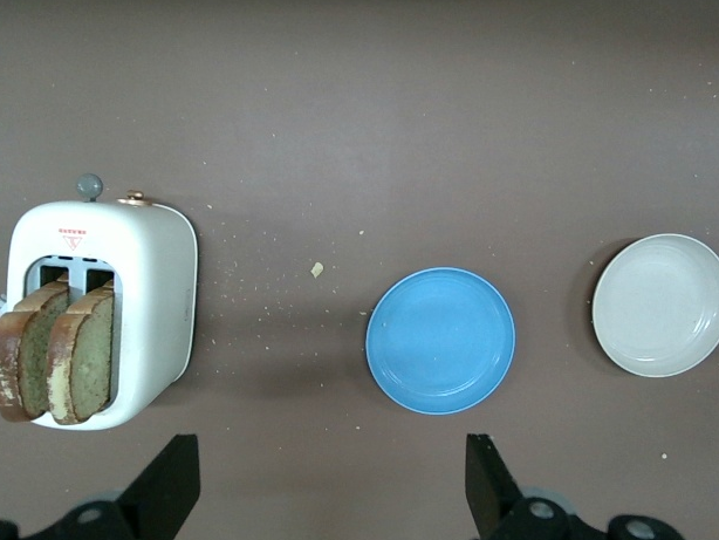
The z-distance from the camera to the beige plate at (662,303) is 62.0 cm.
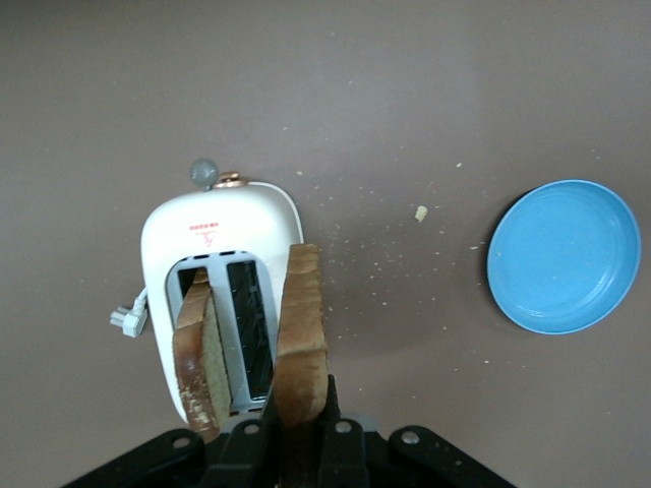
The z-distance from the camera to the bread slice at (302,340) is 14.3 cm.
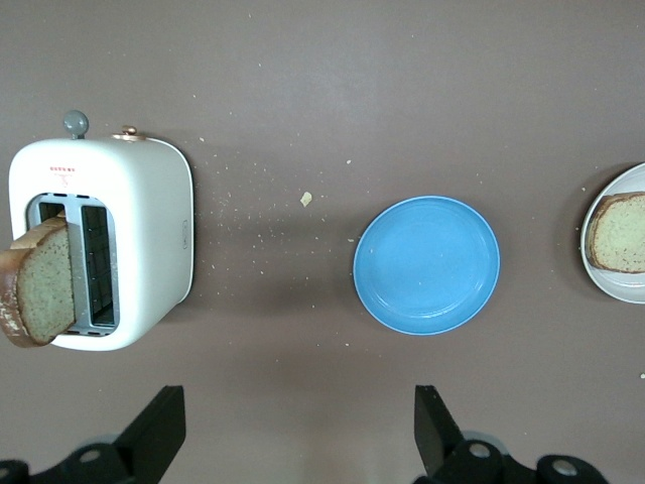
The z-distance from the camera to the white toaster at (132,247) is 38.9 cm.
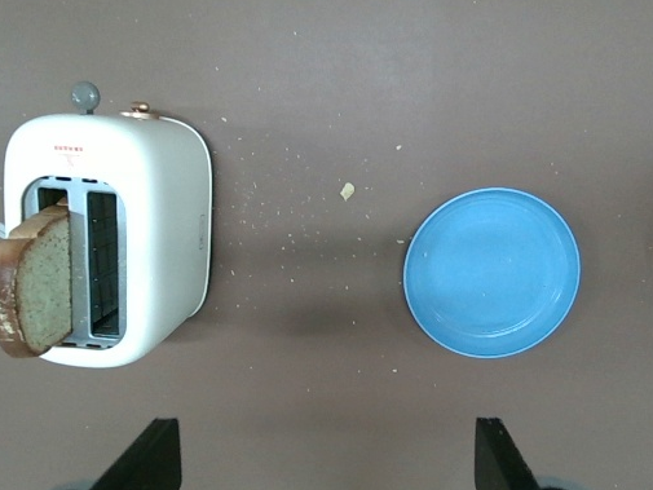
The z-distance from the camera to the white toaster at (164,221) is 44.9 cm.
